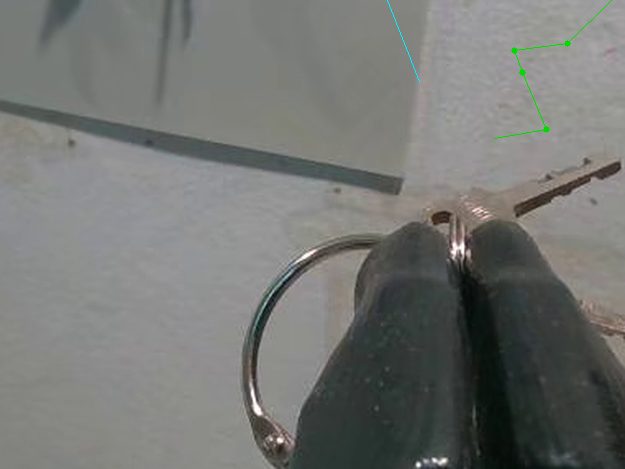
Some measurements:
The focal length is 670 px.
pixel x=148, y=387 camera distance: 19 inches.
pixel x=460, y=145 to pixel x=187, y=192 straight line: 7 inches.
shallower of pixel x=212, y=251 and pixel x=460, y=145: Pixel x=460, y=145.
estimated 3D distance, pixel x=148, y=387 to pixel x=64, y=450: 4 inches.
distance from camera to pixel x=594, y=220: 13 inches.
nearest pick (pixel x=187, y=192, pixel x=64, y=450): Pixel x=187, y=192.
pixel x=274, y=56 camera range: 14 inches.
